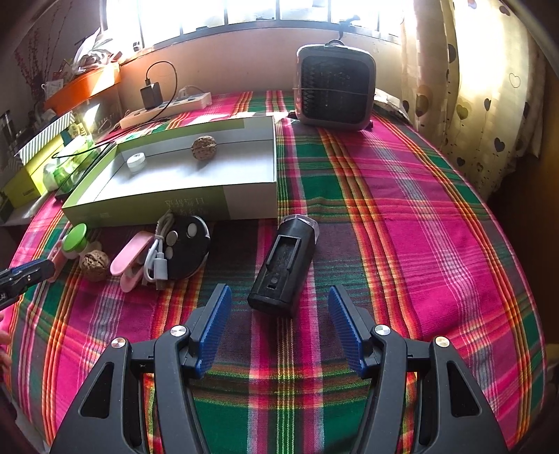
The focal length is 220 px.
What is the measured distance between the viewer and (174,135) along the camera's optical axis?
24.6 centimetres

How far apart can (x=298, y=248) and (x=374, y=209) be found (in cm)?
9.4

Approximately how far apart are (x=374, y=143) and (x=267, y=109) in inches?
8.55

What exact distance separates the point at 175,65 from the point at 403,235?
697 millimetres

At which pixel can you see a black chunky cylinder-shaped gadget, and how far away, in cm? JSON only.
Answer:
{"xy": [283, 265], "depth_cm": 12.4}

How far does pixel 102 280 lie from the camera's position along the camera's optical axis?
129 mm

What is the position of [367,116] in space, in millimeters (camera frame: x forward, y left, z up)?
(258, -129, 170)

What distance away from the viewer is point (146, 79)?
1.186ft

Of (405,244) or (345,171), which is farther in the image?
(345,171)

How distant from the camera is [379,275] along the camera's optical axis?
5.42 inches

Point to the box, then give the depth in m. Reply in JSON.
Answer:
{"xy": [168, 204], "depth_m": 0.155}

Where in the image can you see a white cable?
(159, 268)

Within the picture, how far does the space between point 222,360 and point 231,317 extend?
0.028m

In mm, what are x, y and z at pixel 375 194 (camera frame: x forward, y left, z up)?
(193, -96, 39)

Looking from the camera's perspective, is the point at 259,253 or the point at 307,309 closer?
the point at 307,309

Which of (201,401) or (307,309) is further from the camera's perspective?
(307,309)

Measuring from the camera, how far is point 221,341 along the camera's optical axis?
0.371ft

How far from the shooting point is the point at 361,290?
131mm

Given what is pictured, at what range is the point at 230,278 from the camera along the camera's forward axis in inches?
5.54

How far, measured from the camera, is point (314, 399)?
3.51 inches
